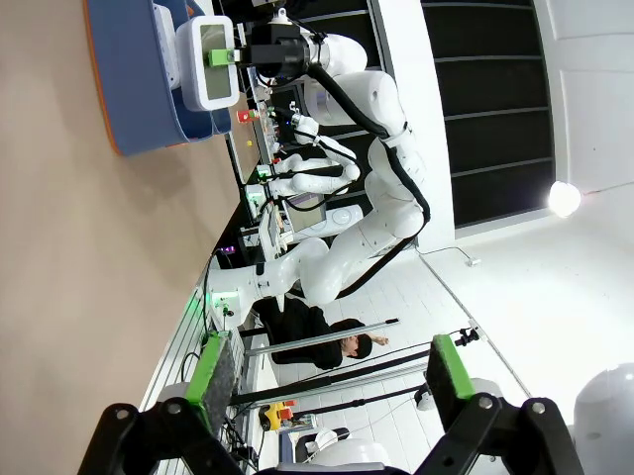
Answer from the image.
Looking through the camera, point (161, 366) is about 0.66 m away.
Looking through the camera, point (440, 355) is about 0.12 m away.
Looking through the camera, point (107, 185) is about 0.36 m away.
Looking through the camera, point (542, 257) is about 3.08 m away.
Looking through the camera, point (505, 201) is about 3.85 m away.
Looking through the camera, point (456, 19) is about 3.03 m away.
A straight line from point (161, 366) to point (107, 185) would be 0.44 m long.
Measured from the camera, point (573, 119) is 3.07 m away.
